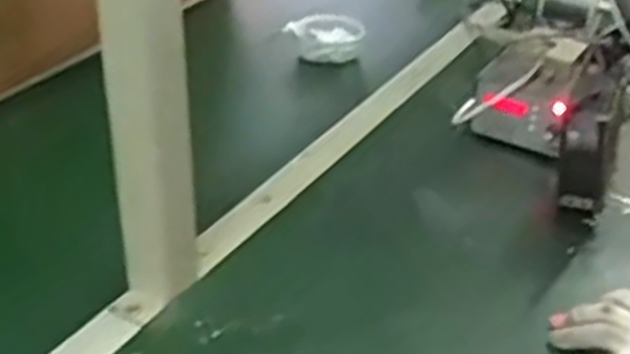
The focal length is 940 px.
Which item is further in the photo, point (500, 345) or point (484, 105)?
point (484, 105)

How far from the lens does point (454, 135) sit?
3.278 ft

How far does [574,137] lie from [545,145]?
12.5cm

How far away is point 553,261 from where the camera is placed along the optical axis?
82.1 centimetres

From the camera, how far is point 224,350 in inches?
28.09

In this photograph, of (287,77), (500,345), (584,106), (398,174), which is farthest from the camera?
(287,77)

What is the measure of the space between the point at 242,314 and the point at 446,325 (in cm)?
16.2

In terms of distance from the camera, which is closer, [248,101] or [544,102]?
[544,102]

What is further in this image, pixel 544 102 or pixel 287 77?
pixel 287 77

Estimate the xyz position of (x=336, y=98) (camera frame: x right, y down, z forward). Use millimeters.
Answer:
(27, -98, 1179)

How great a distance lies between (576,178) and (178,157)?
0.386 m

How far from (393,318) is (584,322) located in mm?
149

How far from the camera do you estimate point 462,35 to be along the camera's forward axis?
1.212 m

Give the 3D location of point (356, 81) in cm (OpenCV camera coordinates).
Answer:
(5.1, -11.8, 116.6)

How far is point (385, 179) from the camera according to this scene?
0.915m

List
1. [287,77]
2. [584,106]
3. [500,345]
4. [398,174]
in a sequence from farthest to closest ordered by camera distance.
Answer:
[287,77] → [398,174] → [584,106] → [500,345]

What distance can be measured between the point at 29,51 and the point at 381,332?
21.64 inches

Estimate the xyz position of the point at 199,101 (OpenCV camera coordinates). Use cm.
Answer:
(-15.5, -10.2, 128.3)

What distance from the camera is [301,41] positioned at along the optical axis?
1174mm

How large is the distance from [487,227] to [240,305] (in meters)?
0.253

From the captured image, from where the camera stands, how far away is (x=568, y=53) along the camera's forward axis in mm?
952

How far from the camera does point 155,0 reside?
2.111 feet

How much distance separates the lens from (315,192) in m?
0.900
